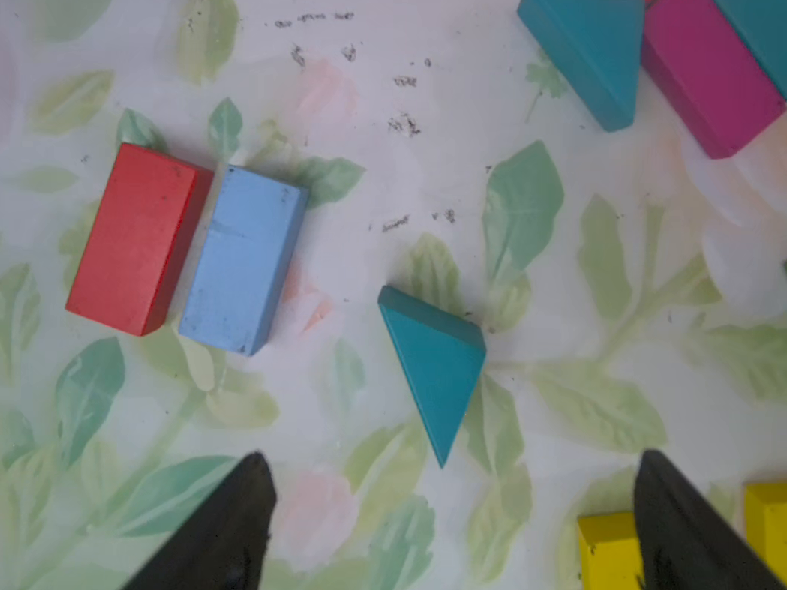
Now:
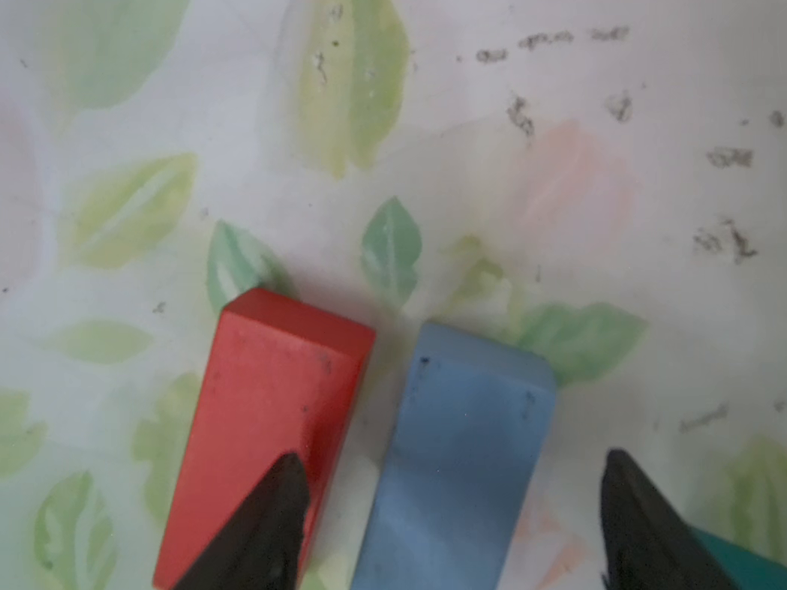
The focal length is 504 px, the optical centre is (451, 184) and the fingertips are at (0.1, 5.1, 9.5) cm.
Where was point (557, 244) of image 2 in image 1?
[316, 125]
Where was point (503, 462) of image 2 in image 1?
[271, 227]
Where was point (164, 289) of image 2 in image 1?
[88, 147]
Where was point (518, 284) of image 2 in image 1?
[295, 147]
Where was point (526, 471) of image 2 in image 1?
[285, 237]
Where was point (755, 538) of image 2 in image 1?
[425, 294]
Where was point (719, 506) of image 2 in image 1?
[405, 275]
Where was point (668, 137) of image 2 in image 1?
[374, 69]
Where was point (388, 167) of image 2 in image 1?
[225, 80]
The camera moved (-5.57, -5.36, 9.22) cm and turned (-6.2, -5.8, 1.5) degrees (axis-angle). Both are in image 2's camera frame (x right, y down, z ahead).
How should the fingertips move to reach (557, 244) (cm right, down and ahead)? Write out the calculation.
Same point in image 1: (316, 125)
Lens distortion: small
With the camera's turn undone = (316, 125) rotated by (6.2, 5.8, -1.5) degrees = (365, 74)
Shift in x = 365 - 557 = -192 px
Pixels from centre = 365 - 451 = -86 px
Depth = (focal length × move right - pixels from centre × move ahead) / shift = (504 × (-5.57) - (-86) × 9.22) / (-192) = (-2807.28 - (-792.92)) / (-192) = -2014.36 / (-192) = 10.5 cm
Right of the camera = (x - centre x) × depth / focal length = (557 - 451) × 10.5 / 504 = 2.2 cm
Down from the camera = (y - centre y) × depth / focal length = (244 - 184) × 10.5 / 504 = 1.2 cm
From the fingertips = (right, down, depth) - fingertips = (2.2, 1.2, 10.5) - (0.1, 5.1, 9.5) = (2.1, -3.9, 1.0) cm
Would the fingertips close on that exact spot? no
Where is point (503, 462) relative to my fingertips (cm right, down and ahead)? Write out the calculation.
Same point in image 1: (271, 227)
Lens distortion: small
With the camera's turn undone = (271, 227) rotated by (6.2, 5.8, -1.5) degrees = (328, 176)
Shift in y = 176 - 462 = -286 px
Pixels from centre = 176 - 184 = -8 px
Depth = (focal length × move down - pixels from centre × move ahead) / shift = (504 × (-5.36) - (-8) × 9.22) / (-286) = (-2701.44 - (-73.76)) / (-286) = -2627.68 / (-286) = 9.2 cm
Right of the camera ≈ 1.0 cm
Down from the camera ≈ 4.7 cm
From the fingertips = (right, down, depth) - fingertips = (1.0, 4.7, 9.2) - (0.1, 5.1, 9.5) = (0.9, -0.4, -0.3) cm
Would the fingertips close on that exact spot? yes
